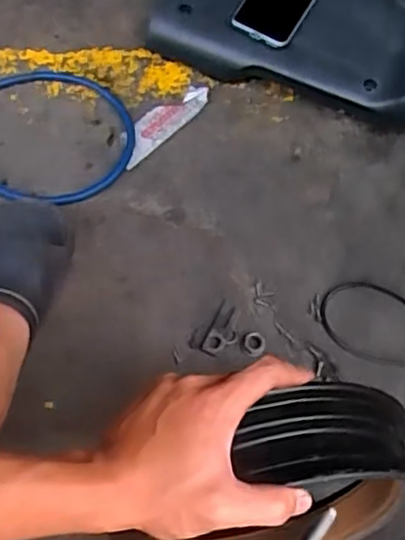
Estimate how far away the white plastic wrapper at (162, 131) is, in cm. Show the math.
Edges: (130, 157), (209, 91)
True size ~ 13.0 cm
Size in the image = sqrt((209 - 130)**2 + (157 - 91)**2) = 103 px
Focal length ~ 650 px
Distance = focal length * true size / size in the image = 650 * 13.0 / 103 = 82.0 cm
